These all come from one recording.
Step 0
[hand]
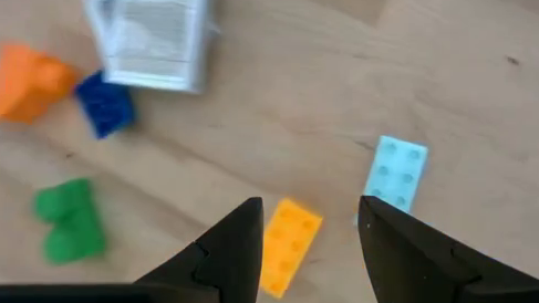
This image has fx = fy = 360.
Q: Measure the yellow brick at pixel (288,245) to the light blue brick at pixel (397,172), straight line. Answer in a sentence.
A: distance from the yellow brick at pixel (288,245) to the light blue brick at pixel (397,172) is roughly 90 millimetres
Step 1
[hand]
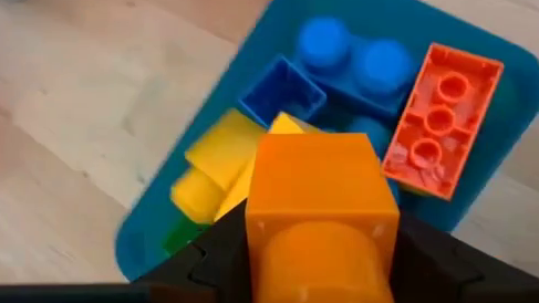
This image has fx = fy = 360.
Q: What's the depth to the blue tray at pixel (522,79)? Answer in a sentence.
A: The distance from the camera to the blue tray at pixel (522,79) is 146 millimetres.
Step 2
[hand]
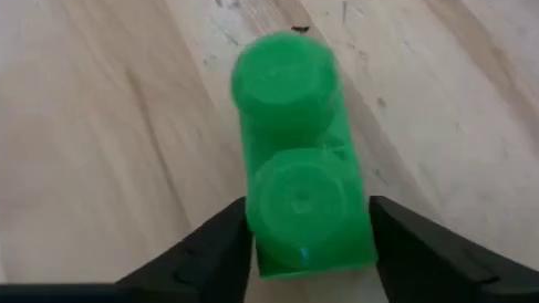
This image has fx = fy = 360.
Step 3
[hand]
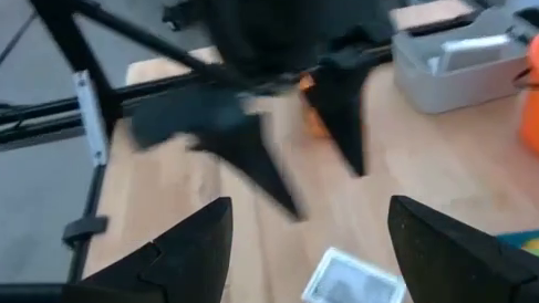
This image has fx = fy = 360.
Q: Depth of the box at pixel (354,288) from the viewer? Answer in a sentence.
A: The picture puts the box at pixel (354,288) at a depth of 371 millimetres.
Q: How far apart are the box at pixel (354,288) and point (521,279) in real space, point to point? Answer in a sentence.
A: Measured point to point, the box at pixel (354,288) and point (521,279) are 340 millimetres apart.
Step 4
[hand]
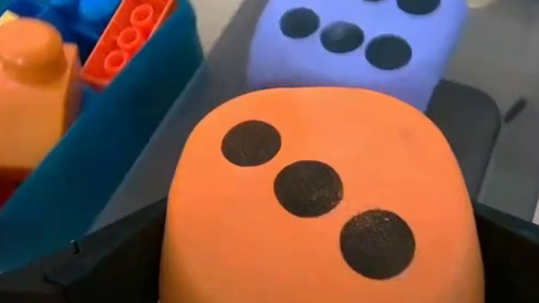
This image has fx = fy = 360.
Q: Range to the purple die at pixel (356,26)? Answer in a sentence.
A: The camera sees the purple die at pixel (356,26) at a depth of 141 millimetres.
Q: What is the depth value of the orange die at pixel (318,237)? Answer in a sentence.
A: The range from the camera to the orange die at pixel (318,237) is 77 millimetres.
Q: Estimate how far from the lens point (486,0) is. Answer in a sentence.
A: Point (486,0) is at a depth of 235 millimetres.
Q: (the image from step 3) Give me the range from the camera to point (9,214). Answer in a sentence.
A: The camera is separated from point (9,214) by 1605 millimetres.
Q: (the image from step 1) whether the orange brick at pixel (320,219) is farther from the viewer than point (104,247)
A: no
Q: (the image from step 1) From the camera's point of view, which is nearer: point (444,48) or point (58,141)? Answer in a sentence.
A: Of point (444,48) and point (58,141), the shallower in depth is point (444,48).
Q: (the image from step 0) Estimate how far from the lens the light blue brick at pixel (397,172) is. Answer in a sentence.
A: The distance between the lens and the light blue brick at pixel (397,172) is 244 millimetres.
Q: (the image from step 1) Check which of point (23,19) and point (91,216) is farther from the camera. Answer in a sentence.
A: Given point (23,19) and point (91,216), the farther one from the lens is point (23,19).
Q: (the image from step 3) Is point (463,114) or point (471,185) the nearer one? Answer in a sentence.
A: Depth-wise, of point (463,114) and point (471,185), the nearer is point (471,185).
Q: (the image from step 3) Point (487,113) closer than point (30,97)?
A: yes
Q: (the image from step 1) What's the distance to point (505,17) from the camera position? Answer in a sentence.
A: The camera sees point (505,17) at a depth of 205 millimetres.
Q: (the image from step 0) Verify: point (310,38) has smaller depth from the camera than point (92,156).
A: yes
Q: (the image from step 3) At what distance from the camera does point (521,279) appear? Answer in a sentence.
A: The estimated depth of point (521,279) from the camera is 57 millimetres.
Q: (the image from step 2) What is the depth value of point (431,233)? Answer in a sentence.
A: Judging by eye, point (431,233) is 77 millimetres from the camera.
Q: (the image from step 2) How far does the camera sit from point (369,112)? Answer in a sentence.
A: Point (369,112) sits 115 millimetres from the camera.
